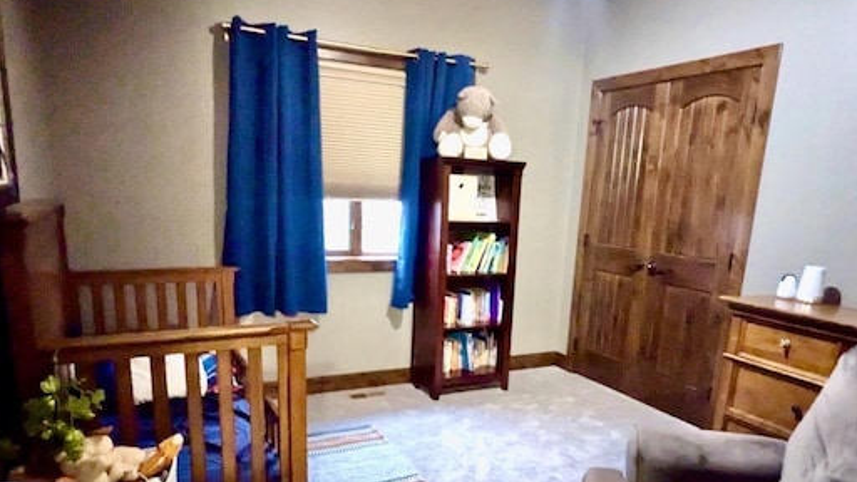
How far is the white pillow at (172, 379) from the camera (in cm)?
216.0
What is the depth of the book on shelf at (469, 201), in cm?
339.5
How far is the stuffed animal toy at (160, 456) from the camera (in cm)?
148.5
